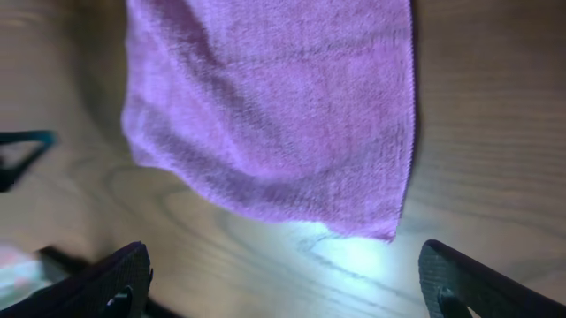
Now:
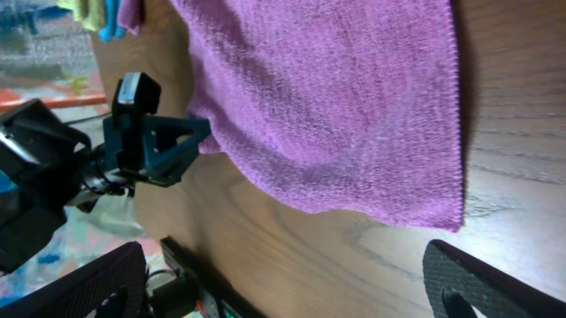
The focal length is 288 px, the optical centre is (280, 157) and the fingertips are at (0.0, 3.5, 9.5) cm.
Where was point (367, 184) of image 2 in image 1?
[336, 209]
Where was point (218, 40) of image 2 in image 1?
[185, 50]
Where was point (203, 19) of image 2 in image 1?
[168, 24]
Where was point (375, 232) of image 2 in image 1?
[328, 242]
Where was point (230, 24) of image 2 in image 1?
[197, 35]
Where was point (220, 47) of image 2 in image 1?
[187, 58]
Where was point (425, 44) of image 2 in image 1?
[392, 109]
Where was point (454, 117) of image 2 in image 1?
[407, 166]
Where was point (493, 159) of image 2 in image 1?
[427, 196]
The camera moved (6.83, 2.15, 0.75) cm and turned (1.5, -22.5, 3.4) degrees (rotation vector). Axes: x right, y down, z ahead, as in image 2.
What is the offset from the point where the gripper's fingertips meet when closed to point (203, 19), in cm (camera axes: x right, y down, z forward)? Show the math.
Same point in image 1: (168, 24)
Lens distortion: small
Without the rotation = (168, 24) rotated by (-1.5, 22.5, -3.4) degrees = (280, 45)
Shift in x = 280 - 203 = 77 px
Pixels from centre = 280 - 280 = 0 px
Depth = (focal length * move right - pixels from centre * move ahead) / shift = (288 * 6.83 - 0 * 0.75) / 77 = (1967.04 - 0) / 77 = 1967.04 / 77 = 25.5 cm
Right of the camera = (x - centre x) * depth / focal length = (203 - 280) * 25.5 / 288 = -6.8 cm
Down from the camera = (y - centre y) * depth / focal length = (19 - 157) * 25.5 / 288 = -12.2 cm
Offset = (right, down, depth) - fingertips = (-6.8, -12.2, 25.5) - (0.0, 3.5, 9.5) = (-6.8, -15.7, 16.0) cm
Between the fingers? no
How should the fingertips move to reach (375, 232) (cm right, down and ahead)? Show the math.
Same point in image 1: (328, 242)
Lens distortion: small
Without the rotation = (328, 242) rotated by (-1.5, 22.5, -3.4) degrees = (467, 258)
Shift in x = 467 - 375 = 92 px
Pixels from centre = 467 - 280 = 187 px
Depth = (focal length * move right - pixels from centre * move ahead) / shift = (288 * 6.83 - 187 * 0.75) / 92 = (1967.04 - 140.25) / 92 = 1826.79 / 92 = 19.9 cm
Right of the camera = (x - centre x) * depth / focal length = (375 - 280) * 19.9 / 288 = 6.6 cm
Down from the camera = (y - centre y) * depth / focal length = (232 - 157) * 19.9 / 288 = 5.2 cm
Offset = (right, down, depth) - fingertips = (6.6, 5.2, 19.9) - (0.0, 3.5, 9.5) = (6.6, 1.7, 10.4) cm
Between the fingers? no
